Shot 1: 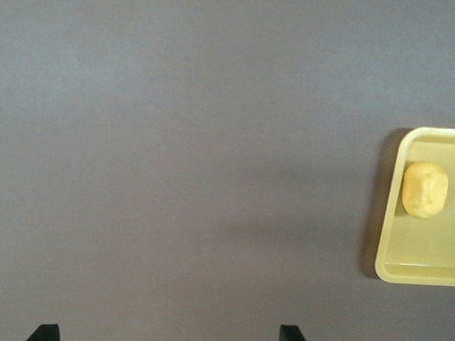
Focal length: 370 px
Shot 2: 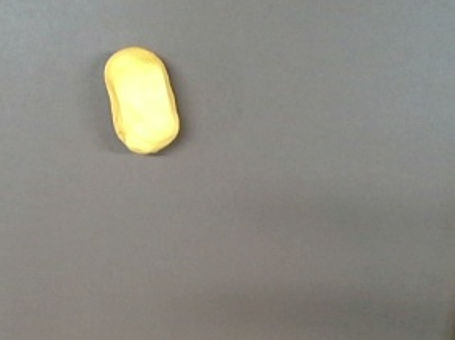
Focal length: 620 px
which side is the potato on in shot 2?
Left
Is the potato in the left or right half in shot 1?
Right
